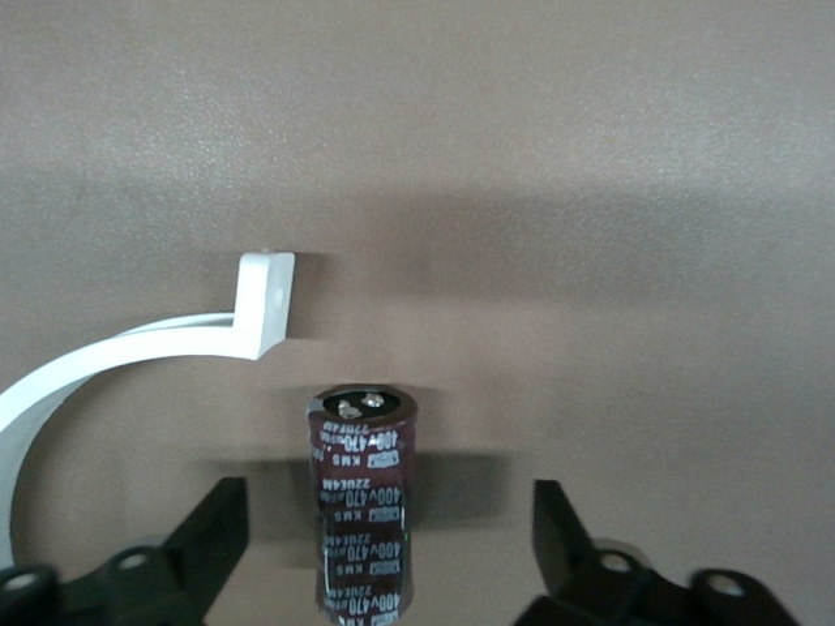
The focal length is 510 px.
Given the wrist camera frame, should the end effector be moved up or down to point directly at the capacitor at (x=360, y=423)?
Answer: Up.
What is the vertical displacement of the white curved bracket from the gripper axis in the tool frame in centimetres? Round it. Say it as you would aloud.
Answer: Up six centimetres.
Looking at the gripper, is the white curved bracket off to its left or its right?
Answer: Left.
